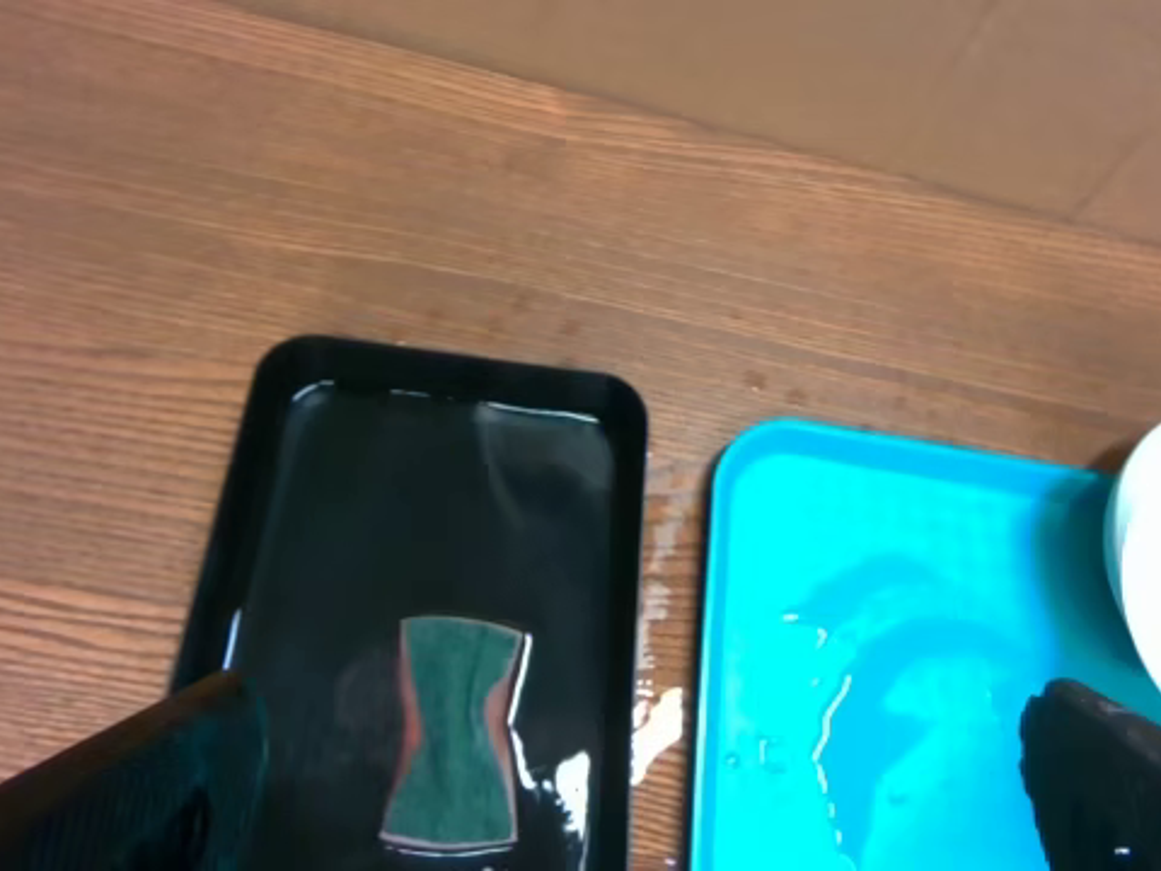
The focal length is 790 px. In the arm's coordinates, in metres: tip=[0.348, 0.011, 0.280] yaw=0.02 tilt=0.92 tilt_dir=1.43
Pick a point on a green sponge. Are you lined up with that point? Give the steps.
Green sponge: at (451, 768)
Going straight down, the gripper lands at: (509, 783)
Offset right in the picture ≈ -0.025 m
Offset up in the picture ≈ 0.005 m
Picture right, in the arm's axes = (cos(yaw), sin(yaw)) = (cos(0.02), sin(0.02)) = (1.000, 0.020)
Picture up, in the arm's axes = (-sin(yaw), cos(yaw)) = (-0.020, 1.000)
Move = offset right * picture right + offset up * picture up = -0.025 * (1.000, 0.020) + 0.005 * (-0.020, 1.000) = (-0.025, 0.005) m
Target = tip + move = (0.348, 0.011) + (-0.025, 0.005) = (0.323, 0.016) m
Length of the move = sqrt((-0.025)^2 + 0.005^2) = 0.025 m
Lined up (within 0.02 m)? 0.025 >= 0.02, so no
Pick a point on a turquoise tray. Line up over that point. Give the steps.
Turquoise tray: at (886, 724)
Going straight down, the gripper lands at: (509, 783)
Offset right in the picture ≈ 0.186 m
Offset up in the picture ≈ 0.030 m
Picture right, in the arm's axes = (cos(yaw), sin(yaw)) = (cos(0.02), sin(0.02)) = (1.000, 0.020)
Picture up, in the arm's axes = (-sin(yaw), cos(yaw)) = (-0.020, 1.000)
Move = offset right * picture right + offset up * picture up = 0.186 * (1.000, 0.020) + 0.030 * (-0.020, 1.000) = (0.185, 0.034) m
Target = tip + move = (0.348, 0.011) + (0.185, 0.034) = (0.533, 0.045) m
Length of the move = sqrt(0.185^2 + 0.034^2) = 0.188 m
Already lined up (within 0.02 m)? 0.188 >= 0.02, so no
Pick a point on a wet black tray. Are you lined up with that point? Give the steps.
Wet black tray: at (267, 460)
Going straight down, the gripper lands at: (509, 783)
Offset right in the picture ≈ -0.128 m
Offset up in the picture ≈ 0.142 m
Picture right, in the arm's axes = (cos(yaw), sin(yaw)) = (cos(0.02), sin(0.02)) = (1.000, 0.020)
Picture up, in the arm's axes = (-sin(yaw), cos(yaw)) = (-0.020, 1.000)
Move = offset right * picture right + offset up * picture up = -0.128 * (1.000, 0.020) + 0.142 * (-0.020, 1.000) = (-0.131, 0.139) m
Target = tip + move = (0.348, 0.011) + (-0.131, 0.139) = (0.217, 0.150) m
Length of the move = sqrt((-0.131)^2 + 0.139^2) = 0.191 m
Lined up (within 0.02 m)? 0.191 >= 0.02, so no
